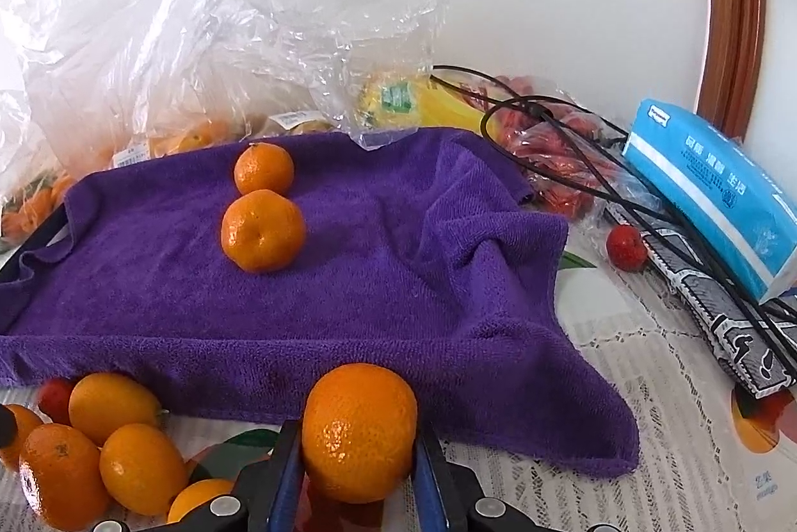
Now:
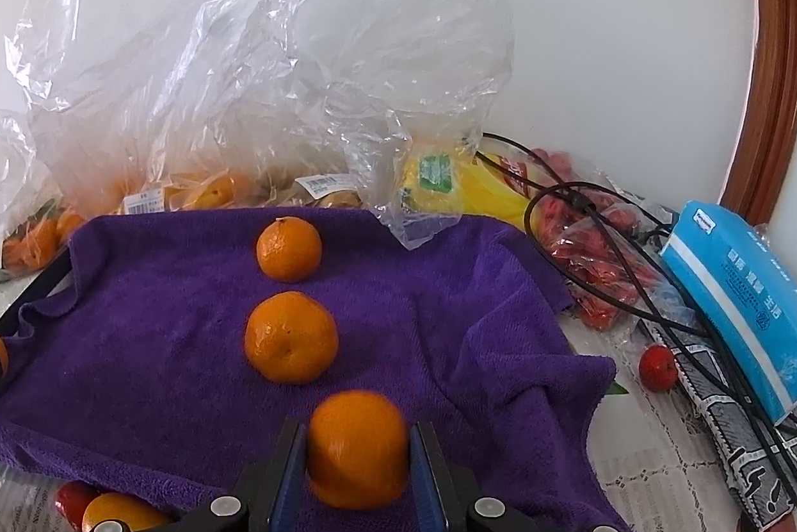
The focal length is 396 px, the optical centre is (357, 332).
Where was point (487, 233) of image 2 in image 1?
[445, 138]
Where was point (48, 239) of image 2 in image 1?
[44, 205]
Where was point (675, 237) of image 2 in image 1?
[634, 135]
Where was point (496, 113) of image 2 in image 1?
[456, 47]
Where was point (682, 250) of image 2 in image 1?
[642, 146]
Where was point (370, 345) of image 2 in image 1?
[339, 236]
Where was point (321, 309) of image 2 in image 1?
[287, 199]
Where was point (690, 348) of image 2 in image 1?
[659, 231]
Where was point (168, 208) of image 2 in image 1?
[154, 156]
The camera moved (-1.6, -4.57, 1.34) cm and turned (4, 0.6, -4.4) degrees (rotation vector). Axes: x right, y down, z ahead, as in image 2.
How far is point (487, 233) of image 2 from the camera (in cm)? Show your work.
In image 1: (445, 138)
Lens distortion: too large to triangulate
Depth by eye ~ 23.0 cm
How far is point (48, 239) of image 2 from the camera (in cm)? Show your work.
In image 1: (44, 205)
Lens distortion: too large to triangulate
Depth by eye ~ 29.9 cm
